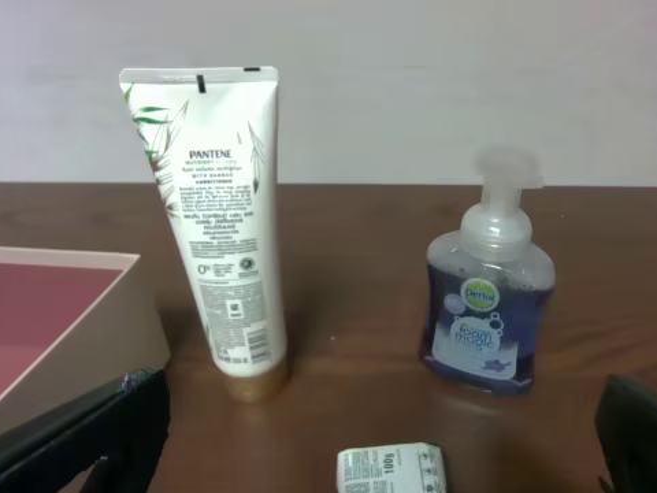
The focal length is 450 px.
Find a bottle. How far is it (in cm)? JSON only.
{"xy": [489, 267], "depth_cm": 27.0}
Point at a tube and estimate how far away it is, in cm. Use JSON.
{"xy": [204, 110], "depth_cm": 21.9}
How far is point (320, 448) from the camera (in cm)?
27.3
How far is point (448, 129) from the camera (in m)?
0.56
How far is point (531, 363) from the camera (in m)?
0.31
